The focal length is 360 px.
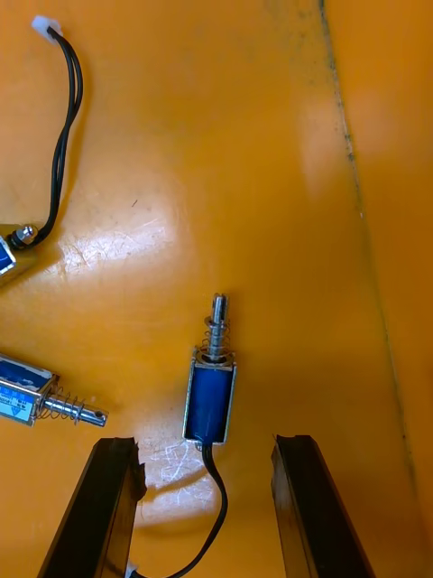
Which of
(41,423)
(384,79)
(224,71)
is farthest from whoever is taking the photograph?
(41,423)

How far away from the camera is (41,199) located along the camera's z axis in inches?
4.80

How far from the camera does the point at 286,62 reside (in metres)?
0.11

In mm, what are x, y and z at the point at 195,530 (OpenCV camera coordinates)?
(-5, 102, 143)

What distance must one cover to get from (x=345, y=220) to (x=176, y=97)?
2.75 inches

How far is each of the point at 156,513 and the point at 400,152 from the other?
15.6 centimetres

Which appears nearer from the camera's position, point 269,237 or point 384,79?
point 384,79

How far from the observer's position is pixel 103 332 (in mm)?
130

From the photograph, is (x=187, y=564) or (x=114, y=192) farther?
(x=187, y=564)

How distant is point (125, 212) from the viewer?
0.12 m

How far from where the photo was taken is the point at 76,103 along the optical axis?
115 mm

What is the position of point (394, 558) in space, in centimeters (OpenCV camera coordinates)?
(7.6, 11.2, 14.2)

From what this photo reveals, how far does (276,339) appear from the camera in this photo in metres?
0.13

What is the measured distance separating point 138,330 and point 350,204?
8.6 centimetres

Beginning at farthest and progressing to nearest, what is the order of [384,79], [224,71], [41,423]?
1. [41,423]
2. [224,71]
3. [384,79]

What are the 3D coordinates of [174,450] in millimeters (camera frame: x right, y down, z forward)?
(-13, 66, 137)

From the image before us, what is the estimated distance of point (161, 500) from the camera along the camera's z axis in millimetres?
141

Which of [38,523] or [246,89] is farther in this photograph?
[38,523]

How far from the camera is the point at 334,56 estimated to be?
0.11 metres

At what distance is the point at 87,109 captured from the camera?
0.12 metres

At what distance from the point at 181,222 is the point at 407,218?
69mm

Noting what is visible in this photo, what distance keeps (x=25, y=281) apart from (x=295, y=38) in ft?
0.40

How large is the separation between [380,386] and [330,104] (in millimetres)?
101
